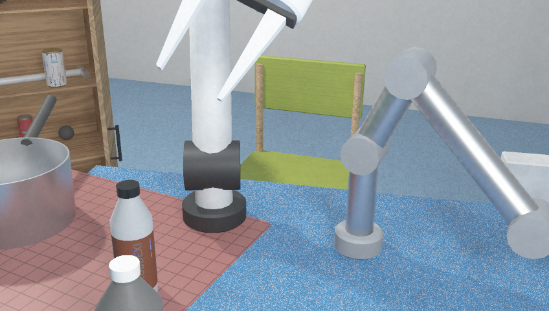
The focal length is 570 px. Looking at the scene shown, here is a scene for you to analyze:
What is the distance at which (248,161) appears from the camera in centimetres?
221.3

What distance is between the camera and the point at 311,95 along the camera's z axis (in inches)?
84.73

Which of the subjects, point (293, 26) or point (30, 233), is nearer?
point (293, 26)

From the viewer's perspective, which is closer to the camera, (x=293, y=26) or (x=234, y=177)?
(x=293, y=26)

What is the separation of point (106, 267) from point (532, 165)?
1.11 metres

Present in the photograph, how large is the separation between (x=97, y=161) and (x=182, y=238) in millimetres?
1510

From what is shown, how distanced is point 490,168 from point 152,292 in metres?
0.46

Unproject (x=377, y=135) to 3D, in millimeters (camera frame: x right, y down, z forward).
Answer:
(148, -28, 819)

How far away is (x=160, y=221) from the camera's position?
99.8 cm

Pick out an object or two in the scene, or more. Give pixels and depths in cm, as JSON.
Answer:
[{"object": "bottle", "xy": [134, 230], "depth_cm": 74.6}]

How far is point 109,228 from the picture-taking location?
974mm

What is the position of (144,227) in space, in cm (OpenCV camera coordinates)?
(-17.2, 9.5, 75.3)

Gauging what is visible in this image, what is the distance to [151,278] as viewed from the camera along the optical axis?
78.9 centimetres

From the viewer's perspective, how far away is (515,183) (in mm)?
745

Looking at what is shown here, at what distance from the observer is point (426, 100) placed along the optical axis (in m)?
0.76

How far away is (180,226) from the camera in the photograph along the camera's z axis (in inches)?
38.67

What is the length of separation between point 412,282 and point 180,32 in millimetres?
512

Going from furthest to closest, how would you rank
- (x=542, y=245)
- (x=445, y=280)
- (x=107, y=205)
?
(x=107, y=205), (x=445, y=280), (x=542, y=245)
